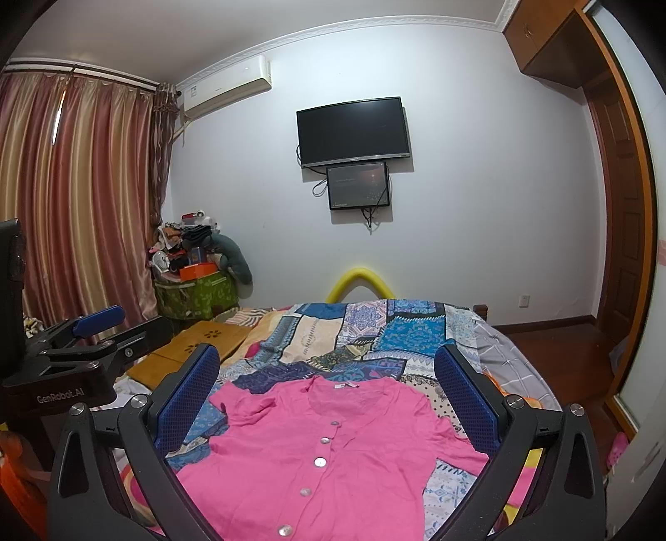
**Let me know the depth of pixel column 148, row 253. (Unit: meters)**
1.756m

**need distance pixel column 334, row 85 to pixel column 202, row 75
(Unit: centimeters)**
128.5cm

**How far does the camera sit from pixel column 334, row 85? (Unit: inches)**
58.6in

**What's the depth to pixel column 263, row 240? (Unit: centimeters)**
191.8cm

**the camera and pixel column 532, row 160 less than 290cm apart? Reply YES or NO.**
YES

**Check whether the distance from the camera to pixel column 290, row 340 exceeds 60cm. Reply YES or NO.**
YES

